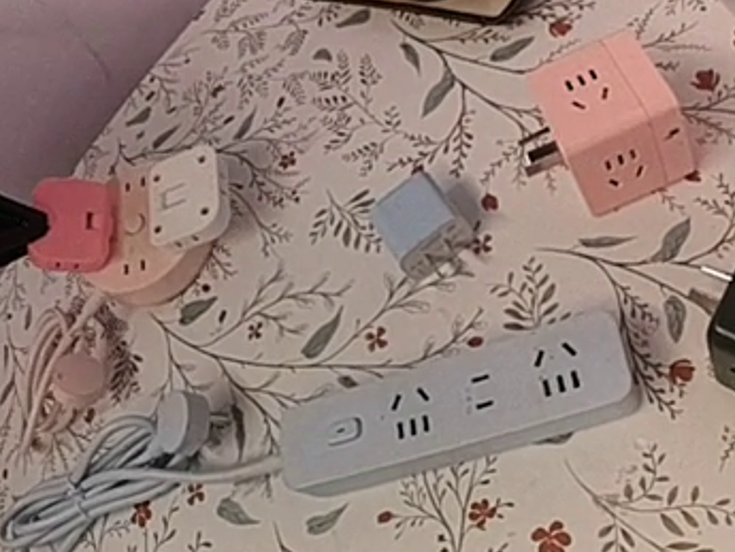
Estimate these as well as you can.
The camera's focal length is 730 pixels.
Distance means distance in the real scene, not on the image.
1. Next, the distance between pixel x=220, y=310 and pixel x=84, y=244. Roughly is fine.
about 106 mm
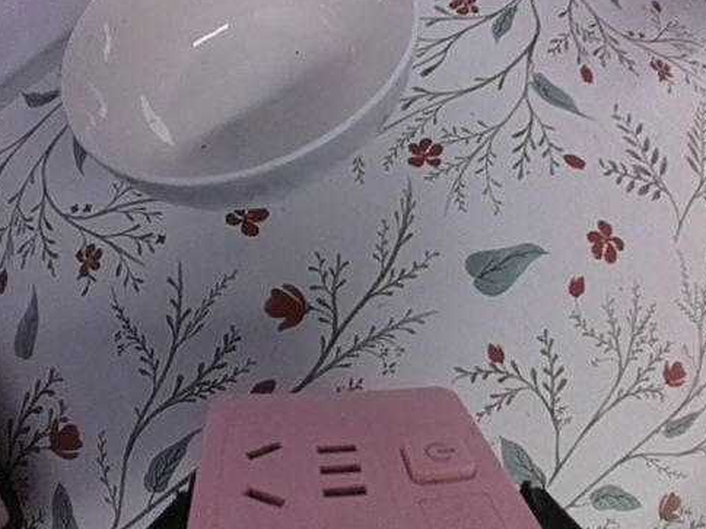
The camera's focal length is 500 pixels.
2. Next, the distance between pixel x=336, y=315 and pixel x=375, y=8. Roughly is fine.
about 109 mm
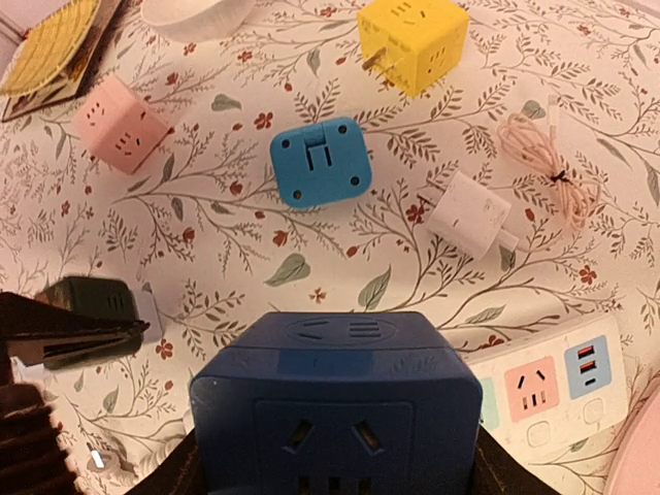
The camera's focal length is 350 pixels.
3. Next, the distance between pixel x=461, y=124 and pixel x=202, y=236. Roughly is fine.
about 217 mm
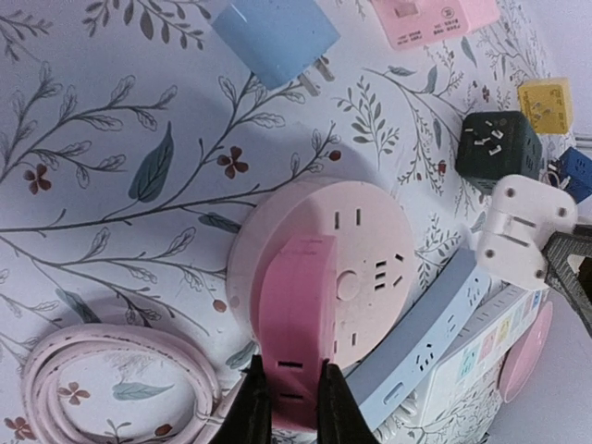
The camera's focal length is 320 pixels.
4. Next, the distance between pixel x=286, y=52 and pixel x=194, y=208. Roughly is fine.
about 77 mm
